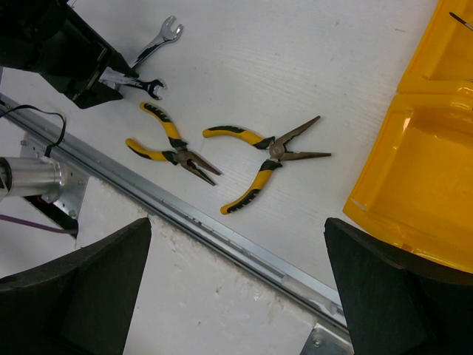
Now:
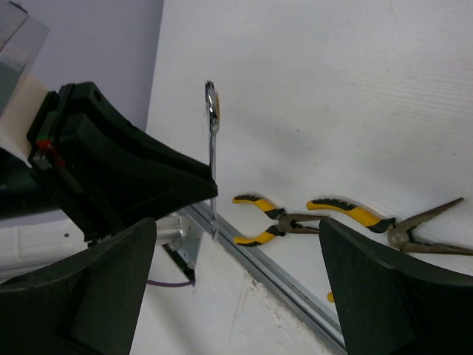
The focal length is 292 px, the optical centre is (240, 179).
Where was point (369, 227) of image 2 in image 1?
[255, 145]
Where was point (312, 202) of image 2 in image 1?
[209, 129]
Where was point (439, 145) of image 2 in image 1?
[306, 78]
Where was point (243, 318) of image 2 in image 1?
hidden
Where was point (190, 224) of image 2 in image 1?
[71, 170]
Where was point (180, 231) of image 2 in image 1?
[59, 181]
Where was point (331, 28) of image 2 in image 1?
out of view
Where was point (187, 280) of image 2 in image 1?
[67, 233]
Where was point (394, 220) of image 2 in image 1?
[274, 137]
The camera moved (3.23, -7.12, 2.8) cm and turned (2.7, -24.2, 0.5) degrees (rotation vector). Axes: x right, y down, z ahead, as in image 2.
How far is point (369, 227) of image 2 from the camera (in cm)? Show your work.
Same point in image 1: (255, 145)
Lens distortion: small
Without the rotation = (255, 145) rotated by (-2.7, 24.2, -0.5) degrees = (389, 155)
Disparity in y = 155 - 227 = -72 px
Pixels from centre = 155 - 179 = -24 px
Depth = (focal length * move down - pixels from centre * move ahead) / disparity = (292 * (-7.12) - (-24) * 2.8) / (-72) = (-2079.04 - (-67.2)) / (-72) = -2011.84 / (-72) = 27.9 cm
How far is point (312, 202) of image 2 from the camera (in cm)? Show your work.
Same point in image 1: (209, 129)
Lens distortion: small
Without the rotation = (209, 129) rotated by (-2.7, 24.2, -0.5) degrees = (335, 141)
Disparity in y = 141 - 202 = -61 px
Pixels from centre = 141 - 179 = -38 px
Depth = (focal length * move down - pixels from centre * move ahead) / disparity = (292 * (-7.12) - (-38) * 2.8) / (-61) = (-2079.04 - (-106.4)) / (-61) = -1972.64 / (-61) = 32.3 cm
